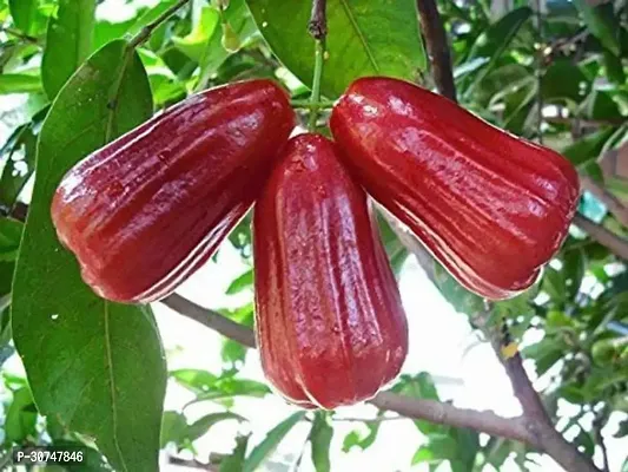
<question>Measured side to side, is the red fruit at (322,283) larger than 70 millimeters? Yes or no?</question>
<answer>No.</answer>
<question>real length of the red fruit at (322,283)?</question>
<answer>78 millimeters.</answer>
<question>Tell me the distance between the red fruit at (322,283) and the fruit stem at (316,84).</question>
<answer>66 millimeters.</answer>
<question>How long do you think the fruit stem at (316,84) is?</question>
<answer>28 millimeters.</answer>
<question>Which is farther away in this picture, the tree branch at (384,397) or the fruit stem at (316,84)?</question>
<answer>The tree branch.</answer>
